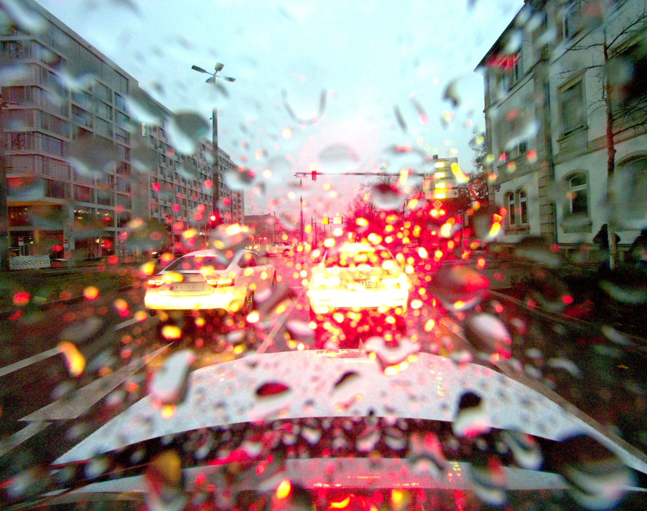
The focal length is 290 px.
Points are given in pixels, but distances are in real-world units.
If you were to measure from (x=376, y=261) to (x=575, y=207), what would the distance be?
12186 millimetres

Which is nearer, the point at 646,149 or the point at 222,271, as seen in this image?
the point at 222,271

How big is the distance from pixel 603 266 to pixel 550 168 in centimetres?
543

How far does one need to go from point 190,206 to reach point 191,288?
3128 inches

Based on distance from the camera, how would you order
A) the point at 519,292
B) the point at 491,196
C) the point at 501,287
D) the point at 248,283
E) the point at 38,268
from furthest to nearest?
1. the point at 38,268
2. the point at 491,196
3. the point at 501,287
4. the point at 519,292
5. the point at 248,283

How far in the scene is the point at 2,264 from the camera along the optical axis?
2207 cm

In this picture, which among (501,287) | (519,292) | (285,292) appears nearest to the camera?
(285,292)

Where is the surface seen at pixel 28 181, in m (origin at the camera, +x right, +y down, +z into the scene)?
(-40.04, -10.07, 41.19)

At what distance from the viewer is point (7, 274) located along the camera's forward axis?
1882cm

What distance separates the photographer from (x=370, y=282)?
16.2 feet

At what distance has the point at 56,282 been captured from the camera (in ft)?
43.3

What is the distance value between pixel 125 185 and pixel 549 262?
219 ft

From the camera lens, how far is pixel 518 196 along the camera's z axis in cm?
1511

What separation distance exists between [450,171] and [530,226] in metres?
4.82

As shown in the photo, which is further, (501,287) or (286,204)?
(286,204)

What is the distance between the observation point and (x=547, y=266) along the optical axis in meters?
12.4

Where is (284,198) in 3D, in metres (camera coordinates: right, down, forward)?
(-6.33, -9.43, 48.55)

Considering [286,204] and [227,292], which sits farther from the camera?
[286,204]

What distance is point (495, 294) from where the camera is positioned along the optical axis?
749 cm

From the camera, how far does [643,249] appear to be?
719 cm

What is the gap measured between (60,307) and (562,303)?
37.9 ft

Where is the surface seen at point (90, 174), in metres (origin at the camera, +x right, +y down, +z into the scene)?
(-38.25, -13.27, 49.33)

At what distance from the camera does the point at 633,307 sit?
4794 mm
